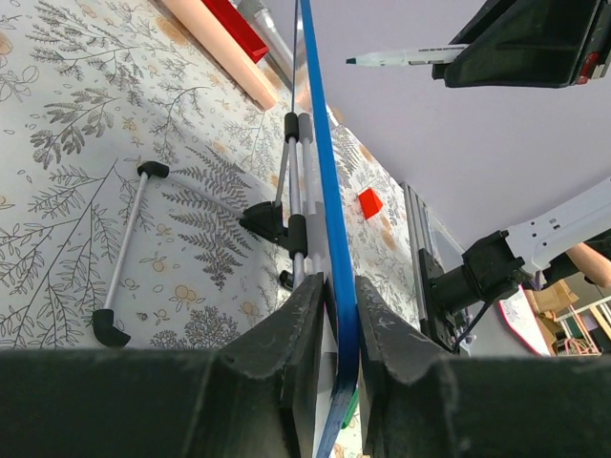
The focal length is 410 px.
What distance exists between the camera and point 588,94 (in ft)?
2.372

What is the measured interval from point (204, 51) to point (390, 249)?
375 mm

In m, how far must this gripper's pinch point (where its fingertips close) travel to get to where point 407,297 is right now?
0.459

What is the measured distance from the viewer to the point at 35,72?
12.15 inches

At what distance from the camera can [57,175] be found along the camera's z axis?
0.278 meters

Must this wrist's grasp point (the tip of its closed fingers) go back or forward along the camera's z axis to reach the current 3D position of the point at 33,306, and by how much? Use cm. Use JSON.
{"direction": "forward", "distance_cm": 7.7}

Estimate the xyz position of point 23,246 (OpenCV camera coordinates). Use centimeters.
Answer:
(-15.4, 1.0, 23.8)

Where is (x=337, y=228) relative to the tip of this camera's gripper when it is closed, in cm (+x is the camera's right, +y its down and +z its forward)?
(-0.1, -2.0, -1.2)

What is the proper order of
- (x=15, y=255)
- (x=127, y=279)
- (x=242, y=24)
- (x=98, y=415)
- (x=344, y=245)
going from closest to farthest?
(x=98, y=415) < (x=344, y=245) < (x=15, y=255) < (x=127, y=279) < (x=242, y=24)

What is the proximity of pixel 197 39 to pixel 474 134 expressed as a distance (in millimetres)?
556

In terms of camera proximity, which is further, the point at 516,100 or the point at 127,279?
the point at 516,100

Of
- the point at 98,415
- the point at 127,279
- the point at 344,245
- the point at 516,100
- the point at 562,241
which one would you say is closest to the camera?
the point at 98,415

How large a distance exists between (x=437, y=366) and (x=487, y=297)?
0.608 meters

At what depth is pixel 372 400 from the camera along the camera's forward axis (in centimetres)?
7.4

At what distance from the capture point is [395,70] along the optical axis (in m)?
0.743

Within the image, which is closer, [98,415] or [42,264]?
[98,415]

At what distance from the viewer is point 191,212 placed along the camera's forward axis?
13.77 inches

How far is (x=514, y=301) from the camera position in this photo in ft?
3.400

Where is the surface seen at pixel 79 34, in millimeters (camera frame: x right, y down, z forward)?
(-190, -164, 365)

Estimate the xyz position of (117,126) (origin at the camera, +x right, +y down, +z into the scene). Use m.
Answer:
(-0.148, -0.081, 0.340)

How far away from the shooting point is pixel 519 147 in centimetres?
80.6

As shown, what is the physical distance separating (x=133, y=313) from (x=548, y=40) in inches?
11.99

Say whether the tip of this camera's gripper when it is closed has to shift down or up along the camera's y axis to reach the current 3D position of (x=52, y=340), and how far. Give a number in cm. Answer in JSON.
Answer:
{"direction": "down", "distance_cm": 3.7}

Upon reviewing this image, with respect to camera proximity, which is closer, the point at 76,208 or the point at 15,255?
the point at 15,255

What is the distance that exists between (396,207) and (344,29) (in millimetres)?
327

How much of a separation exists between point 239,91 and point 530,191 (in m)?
0.676

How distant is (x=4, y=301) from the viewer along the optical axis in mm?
217
